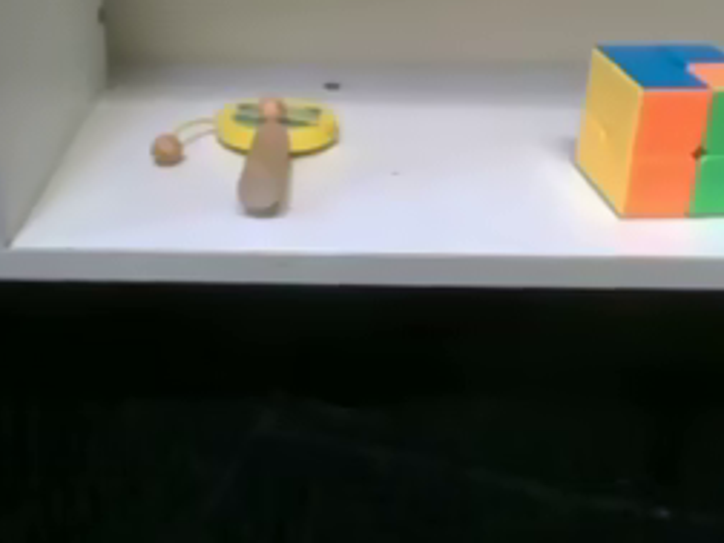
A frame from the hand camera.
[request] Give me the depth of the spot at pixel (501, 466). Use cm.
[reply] 36.0
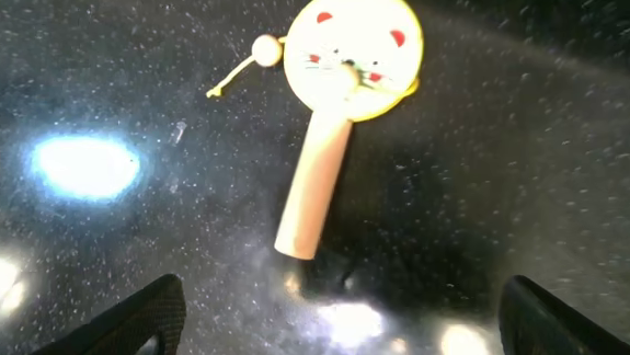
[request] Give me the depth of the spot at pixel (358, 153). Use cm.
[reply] 13.6
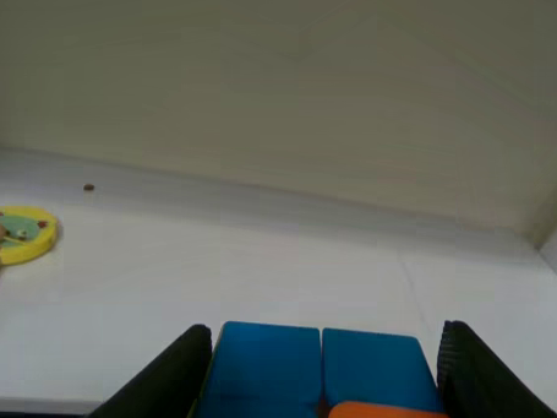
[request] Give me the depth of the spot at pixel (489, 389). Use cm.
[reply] 7.2
